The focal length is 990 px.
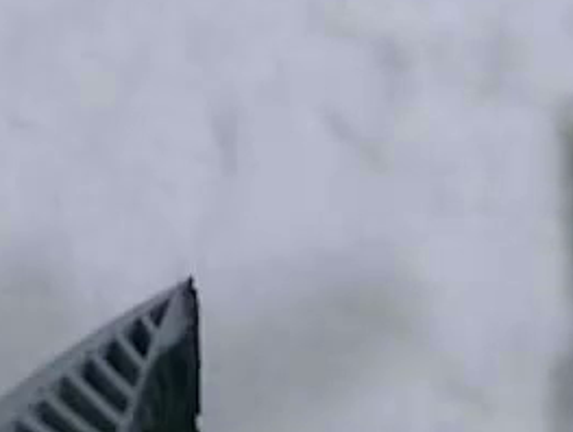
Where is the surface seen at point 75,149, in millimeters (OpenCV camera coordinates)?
(-30, -9, 140)

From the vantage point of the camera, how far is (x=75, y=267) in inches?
5.42

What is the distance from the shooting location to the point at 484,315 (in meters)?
0.145

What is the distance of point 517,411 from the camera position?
14.4 cm

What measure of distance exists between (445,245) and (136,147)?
4.7 centimetres

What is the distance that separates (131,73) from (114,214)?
0.021 m

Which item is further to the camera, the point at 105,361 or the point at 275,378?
the point at 275,378

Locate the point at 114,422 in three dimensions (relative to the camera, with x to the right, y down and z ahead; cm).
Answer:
(-1.8, 2.1, 10.5)

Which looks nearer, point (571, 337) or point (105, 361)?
point (105, 361)

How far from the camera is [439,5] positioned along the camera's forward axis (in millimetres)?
151

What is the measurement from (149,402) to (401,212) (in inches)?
2.06

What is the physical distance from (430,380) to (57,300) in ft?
0.174

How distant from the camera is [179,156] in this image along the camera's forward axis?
0.466 feet

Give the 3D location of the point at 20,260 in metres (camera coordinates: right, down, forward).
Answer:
(-0.037, 0.006, 0.137)

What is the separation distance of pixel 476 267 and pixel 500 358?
0.013 metres

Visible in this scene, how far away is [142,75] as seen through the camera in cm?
14.3

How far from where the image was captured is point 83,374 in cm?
11.1

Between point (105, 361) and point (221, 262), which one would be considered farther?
point (221, 262)

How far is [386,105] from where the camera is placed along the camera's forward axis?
0.483ft

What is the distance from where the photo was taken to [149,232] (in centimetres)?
14.0
